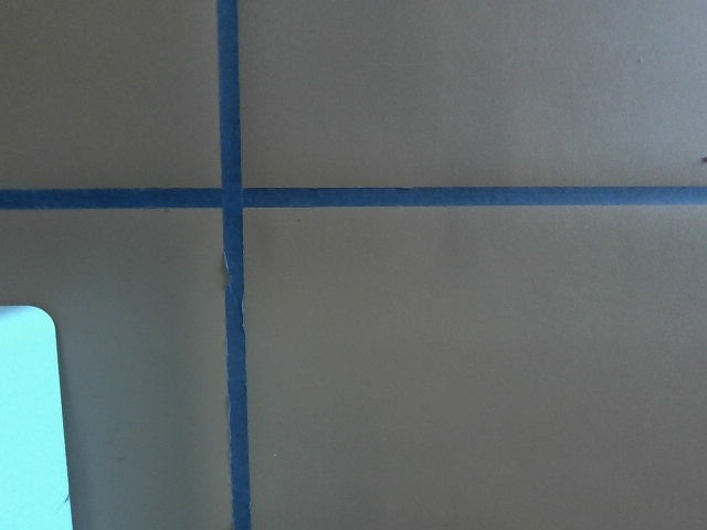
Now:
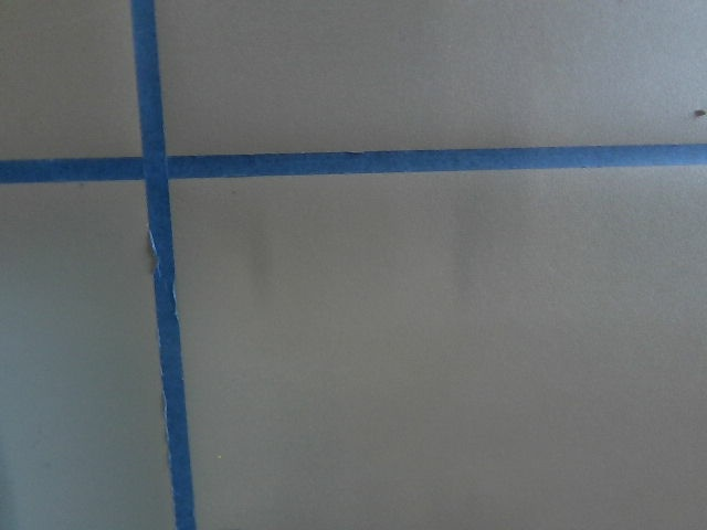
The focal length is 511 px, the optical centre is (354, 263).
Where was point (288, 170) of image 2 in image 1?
[347, 202]
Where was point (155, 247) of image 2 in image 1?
[228, 267]
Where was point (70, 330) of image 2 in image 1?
[150, 338]
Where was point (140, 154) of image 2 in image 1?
[220, 185]
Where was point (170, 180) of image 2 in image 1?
[244, 208]
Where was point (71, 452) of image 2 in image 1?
[144, 447]
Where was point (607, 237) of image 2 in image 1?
[623, 267]
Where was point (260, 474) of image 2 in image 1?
[310, 471]
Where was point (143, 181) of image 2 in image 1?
[220, 209]
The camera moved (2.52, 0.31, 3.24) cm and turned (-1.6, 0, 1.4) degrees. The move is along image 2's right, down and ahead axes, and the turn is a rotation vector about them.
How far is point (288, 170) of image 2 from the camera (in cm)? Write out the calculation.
Same point in image 1: (347, 202)
Lens distortion: small
Corrected for the turn = (347, 202) rotated by (1.6, 0, -1.4) degrees = (345, 188)
Disparity in x = 345 - 288 = 57 px
Pixels from centre = 345 - 354 = -9 px
Depth = (focal length · move right - pixels from centre · move ahead) / disparity = (511 · 2.52 - (-9) · 3.24) / 57 = (1287.72 - (-29.16)) / 57 = 1316.88 / 57 = 23.1 cm
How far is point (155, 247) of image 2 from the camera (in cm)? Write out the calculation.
Same point in image 1: (228, 267)
Lens distortion: small
Corrected for the turn = (228, 267) rotated by (1.6, 0, -1.4) degrees = (228, 256)
Disparity in x = 228 - 155 = 73 px
Pixels from centre = 228 - 354 = -126 px
Depth = (focal length · move right - pixels from centre · move ahead) / disparity = (511 · 2.52 - (-126) · 3.24) / 73 = (1287.72 - (-408.24)) / 73 = 1695.96 / 73 = 23.2 cm
